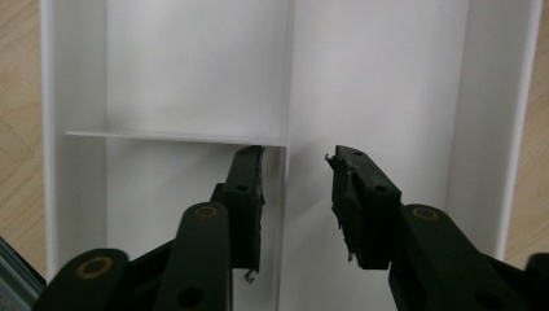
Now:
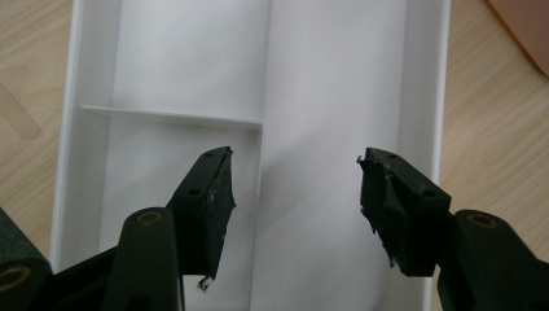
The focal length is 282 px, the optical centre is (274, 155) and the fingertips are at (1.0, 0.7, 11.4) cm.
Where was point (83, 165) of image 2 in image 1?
[77, 196]
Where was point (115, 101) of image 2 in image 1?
[110, 117]
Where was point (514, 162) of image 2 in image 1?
out of view
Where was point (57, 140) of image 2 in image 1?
[42, 170]
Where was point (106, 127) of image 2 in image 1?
[103, 147]
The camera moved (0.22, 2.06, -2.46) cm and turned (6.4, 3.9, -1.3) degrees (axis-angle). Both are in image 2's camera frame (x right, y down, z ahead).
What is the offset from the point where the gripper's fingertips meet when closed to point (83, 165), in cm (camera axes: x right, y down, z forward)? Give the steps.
In image 1: (77, 196)
Lens distortion: small
With the camera's turn undone = (77, 196) rotated by (-6.4, -3.9, 1.3) degrees = (41, 227)
Shift in y = 227 - 165 = 62 px
Pixels from centre = 227 - 155 = 72 px
Depth = (focal length * move down - pixels from centre * move ahead) / shift = (282 * 2.06 - 72 * (-2.46)) / 62 = (580.92 - (-177.12)) / 62 = 758.04 / 62 = 12.2 cm
Right of the camera = (x - centre x) * depth / focal length = (83 - 274) * 12.2 / 282 = -8.3 cm
Down from the camera = (y - centre y) * depth / focal length = (165 - 155) * 12.2 / 282 = 0.4 cm
From the fingertips = (right, down, depth) - fingertips = (-8.3, 0.4, 12.2) - (1.0, 0.7, 11.4) = (-9.3, -0.3, 0.8) cm
If I closed now, would that point be between the fingertips? no
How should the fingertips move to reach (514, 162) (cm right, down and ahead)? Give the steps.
In image 1: out of view, so can't triangulate
Estimated depth ~ 16.1 cm
Right of the camera ~ 13.9 cm
Down from the camera ~ 0.4 cm
From the fingertips = (right, down, depth) - fingertips = (13.9, 0.4, 16.1) - (1.0, 0.7, 11.4) = (12.9, -0.3, 4.7) cm
If I closed now, would that point be between the fingertips? no
